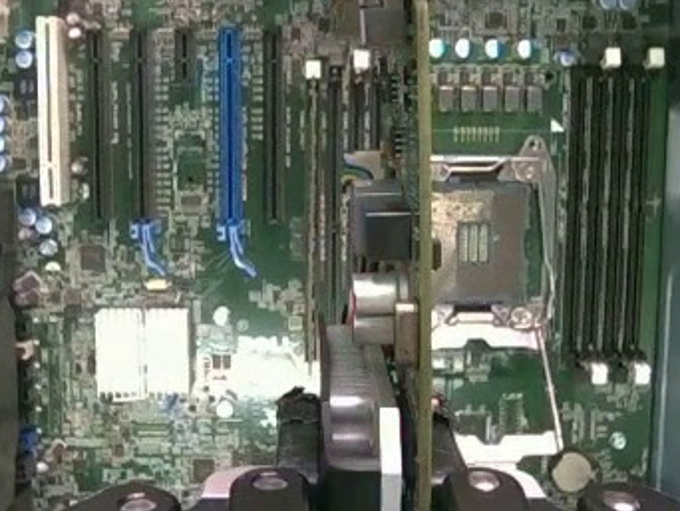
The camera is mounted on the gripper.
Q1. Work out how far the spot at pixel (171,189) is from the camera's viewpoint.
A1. 0.366 m.

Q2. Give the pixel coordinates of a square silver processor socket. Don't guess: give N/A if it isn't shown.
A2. (484,239)

